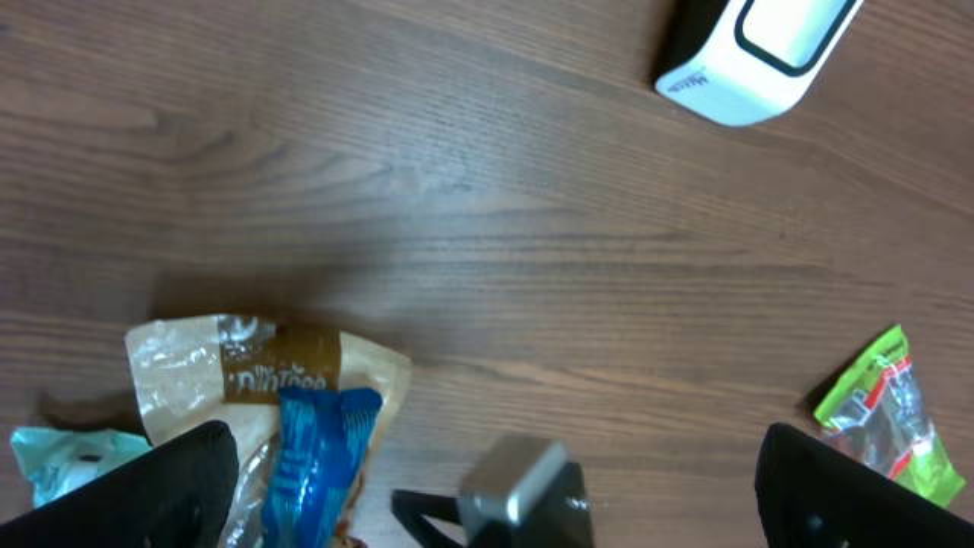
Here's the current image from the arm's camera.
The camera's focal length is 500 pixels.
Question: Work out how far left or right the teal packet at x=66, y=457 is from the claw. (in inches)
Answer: 8.8 inches to the left

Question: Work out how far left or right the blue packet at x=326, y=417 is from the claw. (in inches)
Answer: 3.5 inches to the left

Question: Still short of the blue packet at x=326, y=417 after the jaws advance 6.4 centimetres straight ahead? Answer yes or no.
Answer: yes

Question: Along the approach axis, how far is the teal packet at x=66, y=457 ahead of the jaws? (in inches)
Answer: 4.7 inches

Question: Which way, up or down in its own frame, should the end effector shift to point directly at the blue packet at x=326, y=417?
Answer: down

